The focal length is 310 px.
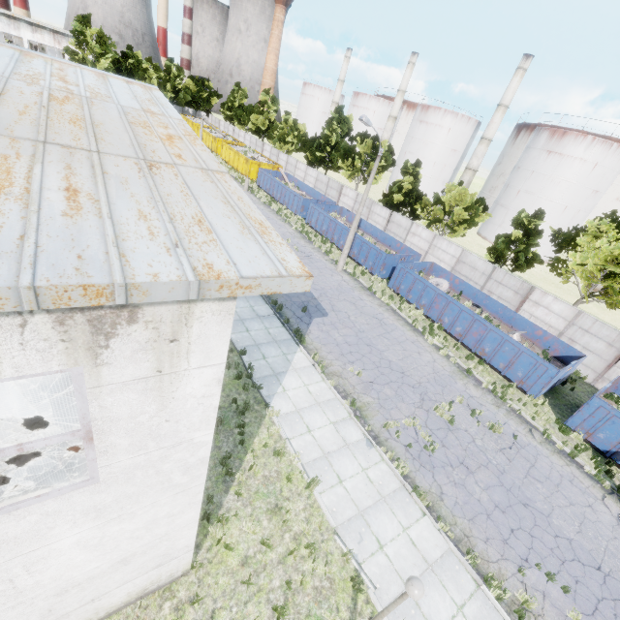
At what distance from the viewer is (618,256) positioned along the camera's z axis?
64.5 ft

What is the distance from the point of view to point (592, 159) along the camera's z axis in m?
42.2

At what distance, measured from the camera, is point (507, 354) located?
17.6 metres

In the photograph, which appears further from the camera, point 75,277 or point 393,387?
point 393,387

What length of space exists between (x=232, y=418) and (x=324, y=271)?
590 inches

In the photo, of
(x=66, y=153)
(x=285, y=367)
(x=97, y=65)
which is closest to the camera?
(x=66, y=153)

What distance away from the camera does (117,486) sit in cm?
412

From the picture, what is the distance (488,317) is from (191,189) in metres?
21.6

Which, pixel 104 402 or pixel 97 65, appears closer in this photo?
pixel 104 402

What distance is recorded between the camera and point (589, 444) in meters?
14.4

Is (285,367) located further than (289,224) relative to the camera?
No

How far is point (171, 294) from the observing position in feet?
8.08

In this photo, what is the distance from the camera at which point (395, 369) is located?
52.1 ft

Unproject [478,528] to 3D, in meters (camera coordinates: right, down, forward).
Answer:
(5.43, 7.06, 10.02)

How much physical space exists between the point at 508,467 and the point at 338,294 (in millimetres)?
12865

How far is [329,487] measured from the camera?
9.81 meters

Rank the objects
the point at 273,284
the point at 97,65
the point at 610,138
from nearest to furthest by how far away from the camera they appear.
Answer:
the point at 273,284
the point at 97,65
the point at 610,138

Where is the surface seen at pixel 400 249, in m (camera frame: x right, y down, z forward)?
(8.23, -5.50, 28.17)

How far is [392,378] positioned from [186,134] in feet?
43.4

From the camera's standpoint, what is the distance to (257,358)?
543 inches

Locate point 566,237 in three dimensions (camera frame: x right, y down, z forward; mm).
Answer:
(18391, -5180, 22250)

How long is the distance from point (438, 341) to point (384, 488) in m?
11.1

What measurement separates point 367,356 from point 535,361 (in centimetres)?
898
